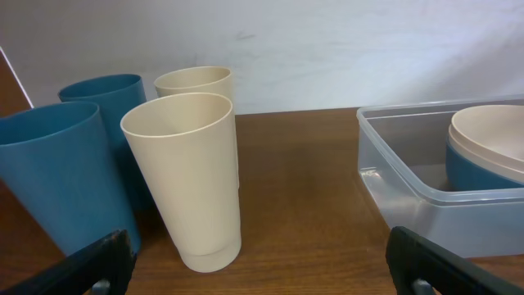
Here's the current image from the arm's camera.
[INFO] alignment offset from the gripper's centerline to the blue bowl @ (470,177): right 9.1 inches, then down 3.4 inches
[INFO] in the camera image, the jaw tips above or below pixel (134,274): above
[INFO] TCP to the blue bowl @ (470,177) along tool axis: 7.0 inches
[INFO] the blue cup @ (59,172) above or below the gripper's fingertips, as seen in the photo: above
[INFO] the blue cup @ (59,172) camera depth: 8.3 inches
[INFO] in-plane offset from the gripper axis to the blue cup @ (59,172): left 6.4 inches, then down 1.5 inches
